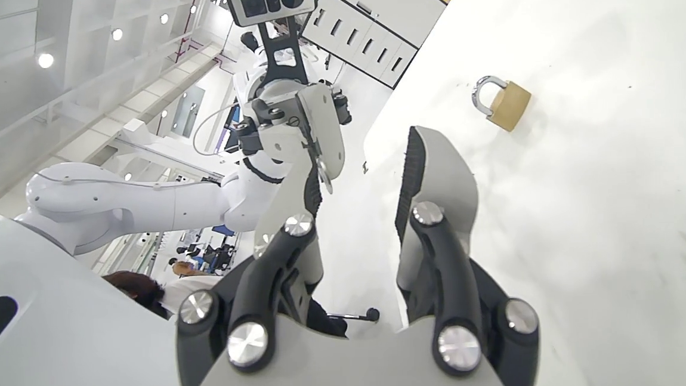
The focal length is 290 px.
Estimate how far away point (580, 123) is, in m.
0.229
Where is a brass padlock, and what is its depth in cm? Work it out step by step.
Pixel: (508, 105)
Edge pixels: (487, 119), (509, 81)
Apparent size = √((509 − 487)² + (119 − 81)²) = 44 px
Real size ≈ 4.2 cm
Depth = focal length × real size / apparent size = 290 × 4.2 / 44 = 27.7 cm
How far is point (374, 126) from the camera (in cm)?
63.8
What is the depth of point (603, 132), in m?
0.209
